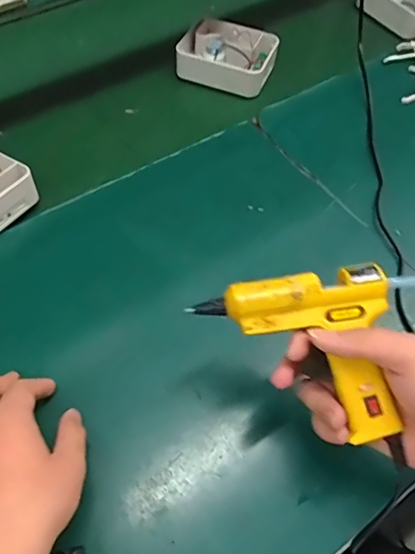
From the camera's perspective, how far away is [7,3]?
0.74 metres

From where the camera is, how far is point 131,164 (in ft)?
2.02

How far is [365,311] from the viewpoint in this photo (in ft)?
1.15

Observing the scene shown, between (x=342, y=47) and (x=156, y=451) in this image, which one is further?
(x=342, y=47)

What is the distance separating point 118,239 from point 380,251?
0.33 metres

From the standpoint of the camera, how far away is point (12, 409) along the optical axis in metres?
0.33

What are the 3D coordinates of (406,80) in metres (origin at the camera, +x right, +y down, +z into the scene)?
(0.284, -0.280, 0.699)

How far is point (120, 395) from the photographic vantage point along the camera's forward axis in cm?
61.2

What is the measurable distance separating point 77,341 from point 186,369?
15.1 cm

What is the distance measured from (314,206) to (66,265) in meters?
0.33

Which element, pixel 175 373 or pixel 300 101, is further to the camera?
pixel 300 101

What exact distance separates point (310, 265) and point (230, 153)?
0.545 ft

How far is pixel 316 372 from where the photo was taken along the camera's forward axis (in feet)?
1.14

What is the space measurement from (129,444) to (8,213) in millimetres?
319

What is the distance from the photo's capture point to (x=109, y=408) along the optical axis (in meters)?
0.61

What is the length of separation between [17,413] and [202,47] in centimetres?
57.7

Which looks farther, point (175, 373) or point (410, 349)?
point (175, 373)

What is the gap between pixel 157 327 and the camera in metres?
0.63

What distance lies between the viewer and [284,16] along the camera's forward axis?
0.95 meters

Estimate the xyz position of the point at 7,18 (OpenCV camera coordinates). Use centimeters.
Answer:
(-32.0, -41.0, 75.5)

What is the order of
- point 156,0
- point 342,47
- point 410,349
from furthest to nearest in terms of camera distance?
point 156,0 > point 342,47 > point 410,349

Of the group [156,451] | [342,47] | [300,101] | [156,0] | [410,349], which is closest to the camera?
[410,349]

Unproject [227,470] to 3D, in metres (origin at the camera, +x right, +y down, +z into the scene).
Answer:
(0.017, 0.166, 0.394)
